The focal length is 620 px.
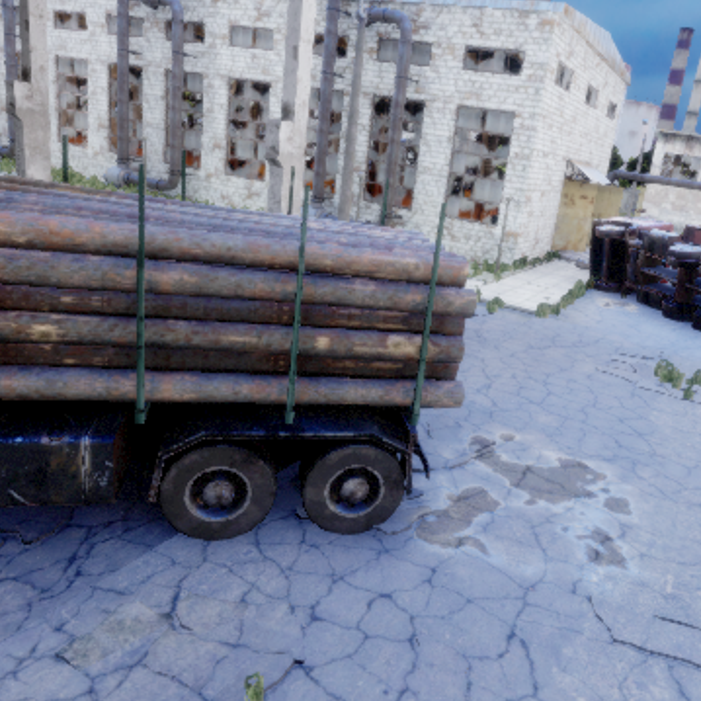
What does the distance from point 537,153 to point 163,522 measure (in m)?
24.5

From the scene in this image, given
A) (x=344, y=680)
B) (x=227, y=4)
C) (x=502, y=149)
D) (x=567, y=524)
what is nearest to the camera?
(x=344, y=680)

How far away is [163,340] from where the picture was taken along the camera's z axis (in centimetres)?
671

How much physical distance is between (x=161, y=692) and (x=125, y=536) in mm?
2394

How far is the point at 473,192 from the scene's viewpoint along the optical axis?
4635 centimetres

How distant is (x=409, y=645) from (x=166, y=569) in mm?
2794

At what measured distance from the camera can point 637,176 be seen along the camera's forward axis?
43.0 metres

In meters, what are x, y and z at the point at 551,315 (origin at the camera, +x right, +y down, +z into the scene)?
(6.91, -1.22, 20.40)

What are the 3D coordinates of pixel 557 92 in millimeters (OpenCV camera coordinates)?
(9646, -11987, 27414)

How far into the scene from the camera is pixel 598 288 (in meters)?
25.6

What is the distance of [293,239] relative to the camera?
712 centimetres

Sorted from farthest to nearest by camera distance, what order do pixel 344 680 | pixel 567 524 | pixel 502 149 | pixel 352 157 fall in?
pixel 502 149, pixel 352 157, pixel 567 524, pixel 344 680

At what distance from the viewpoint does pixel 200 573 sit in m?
7.30

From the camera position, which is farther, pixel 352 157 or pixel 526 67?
pixel 526 67

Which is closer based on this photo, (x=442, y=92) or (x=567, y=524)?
(x=567, y=524)

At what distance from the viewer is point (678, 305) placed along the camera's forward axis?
70.5 ft

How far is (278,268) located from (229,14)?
32204mm

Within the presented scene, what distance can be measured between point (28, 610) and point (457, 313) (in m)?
5.16

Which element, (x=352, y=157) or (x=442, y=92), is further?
(x=442, y=92)

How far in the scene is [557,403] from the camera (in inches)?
505

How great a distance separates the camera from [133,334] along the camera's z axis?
6.66 meters

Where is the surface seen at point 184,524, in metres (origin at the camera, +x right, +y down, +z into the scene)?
(-1.83, 1.99, 7.72)

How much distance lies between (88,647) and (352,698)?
7.98 ft
